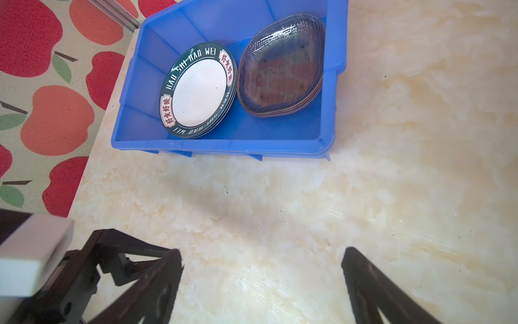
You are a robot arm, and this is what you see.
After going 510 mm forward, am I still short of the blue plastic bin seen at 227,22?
No.
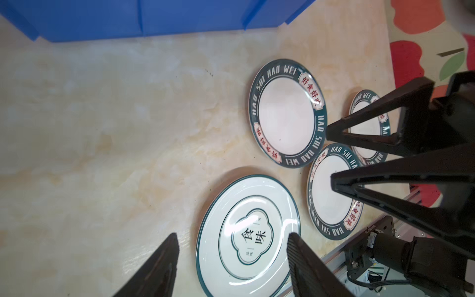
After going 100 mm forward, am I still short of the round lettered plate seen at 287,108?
Yes.
